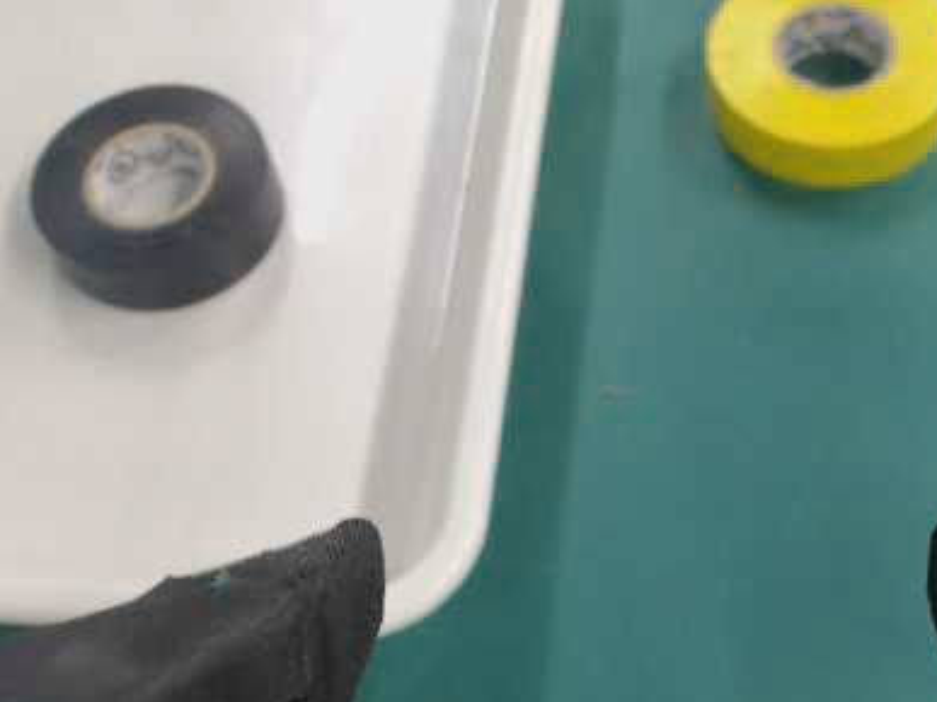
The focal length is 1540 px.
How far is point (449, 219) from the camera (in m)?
0.448
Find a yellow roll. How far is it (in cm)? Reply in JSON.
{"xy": [831, 52], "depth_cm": 47.1}
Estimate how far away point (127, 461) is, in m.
0.414
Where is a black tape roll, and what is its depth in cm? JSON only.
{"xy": [158, 204], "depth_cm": 44.8}
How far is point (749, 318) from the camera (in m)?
0.431
